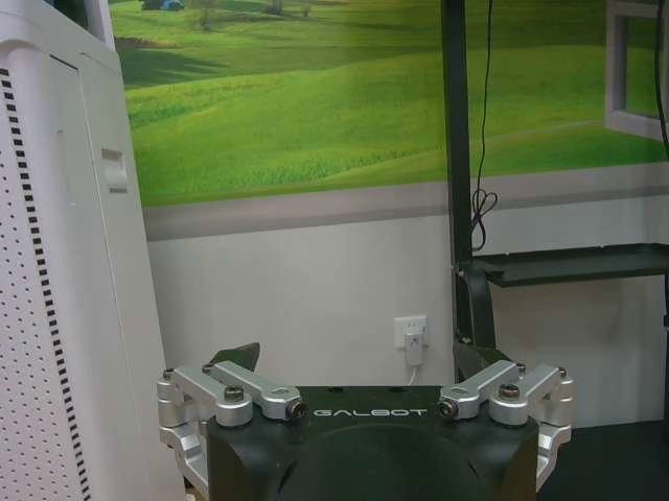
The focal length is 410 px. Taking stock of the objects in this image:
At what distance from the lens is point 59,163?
0.55 m

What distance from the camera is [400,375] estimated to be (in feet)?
3.59

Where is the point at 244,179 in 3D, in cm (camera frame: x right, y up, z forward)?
(-22.4, 18.8, 100.0)

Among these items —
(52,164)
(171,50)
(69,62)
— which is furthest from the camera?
(171,50)

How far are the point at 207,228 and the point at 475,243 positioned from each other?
2.211ft

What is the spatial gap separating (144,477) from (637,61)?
139.4cm

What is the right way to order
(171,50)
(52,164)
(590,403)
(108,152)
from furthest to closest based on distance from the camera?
(590,403) > (171,50) > (108,152) > (52,164)

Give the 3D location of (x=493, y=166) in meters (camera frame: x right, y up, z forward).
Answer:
(0.390, 0.223, 1.018)

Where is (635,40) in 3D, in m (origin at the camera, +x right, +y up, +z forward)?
(0.716, 0.520, 0.982)

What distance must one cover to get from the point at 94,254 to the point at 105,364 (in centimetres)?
16.8

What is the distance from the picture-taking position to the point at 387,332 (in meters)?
1.08

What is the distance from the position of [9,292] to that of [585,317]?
1.23 metres

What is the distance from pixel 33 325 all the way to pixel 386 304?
0.74m

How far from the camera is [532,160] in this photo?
101.8cm

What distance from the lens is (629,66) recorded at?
99.1 cm

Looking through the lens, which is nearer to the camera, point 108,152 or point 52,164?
point 52,164

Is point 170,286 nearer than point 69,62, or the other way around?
point 69,62

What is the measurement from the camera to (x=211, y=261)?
1.03 m

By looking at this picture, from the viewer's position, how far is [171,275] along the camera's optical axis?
1.03 meters

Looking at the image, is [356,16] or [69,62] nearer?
[69,62]

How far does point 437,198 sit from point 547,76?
39.1cm

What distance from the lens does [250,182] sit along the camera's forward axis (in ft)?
3.29

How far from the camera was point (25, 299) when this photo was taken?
1.758 ft
